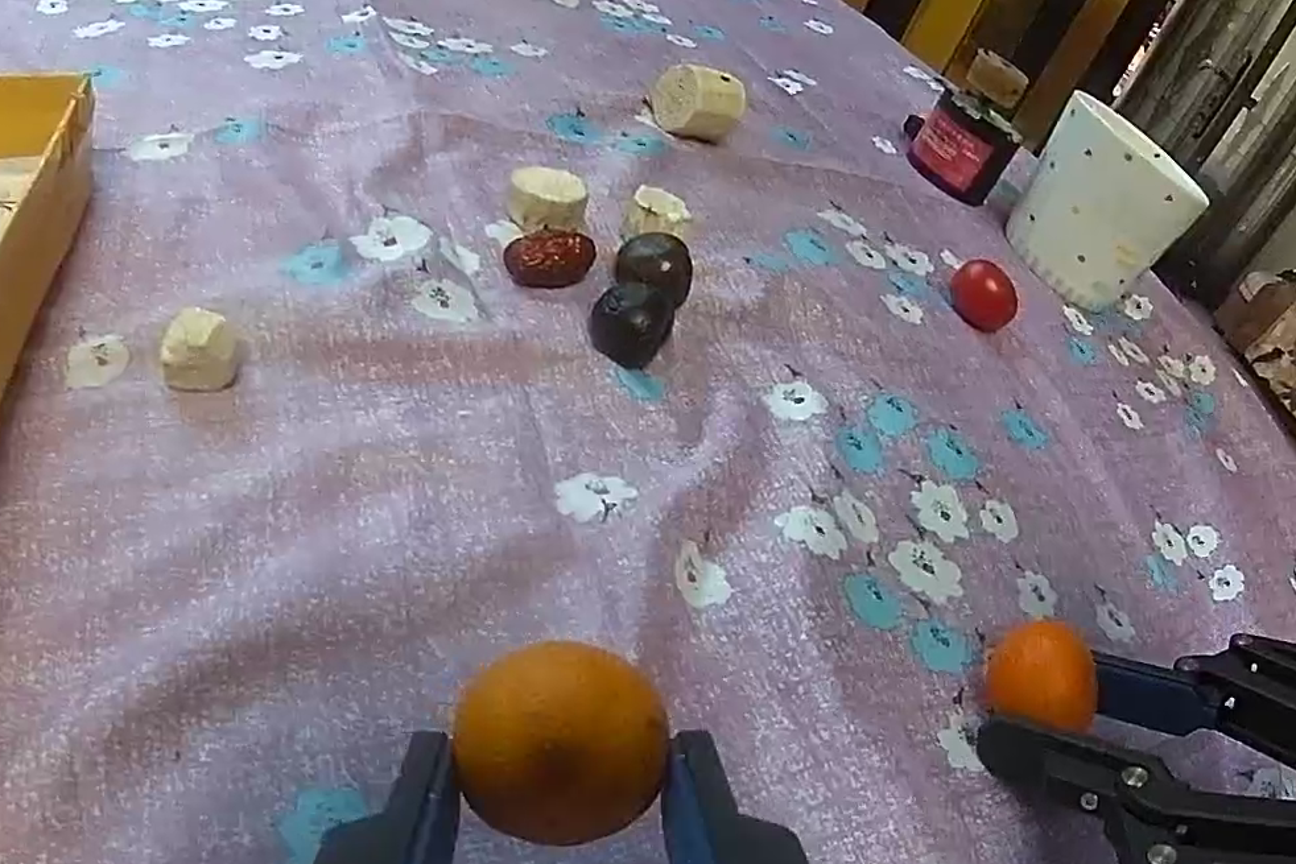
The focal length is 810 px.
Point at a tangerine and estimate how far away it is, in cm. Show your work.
Location: (557, 728)
Edge pixels: (453, 743), (668, 743)
Apparent size = 668 − 453 = 215 px
Physical size ≈ 3.0 cm
Distance from the camera = focal length × physical size / apparent size = 810 × 3.0 / 215 = 11.3 cm
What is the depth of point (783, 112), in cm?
40.3
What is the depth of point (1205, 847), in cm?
12.8
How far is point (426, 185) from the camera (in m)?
0.265
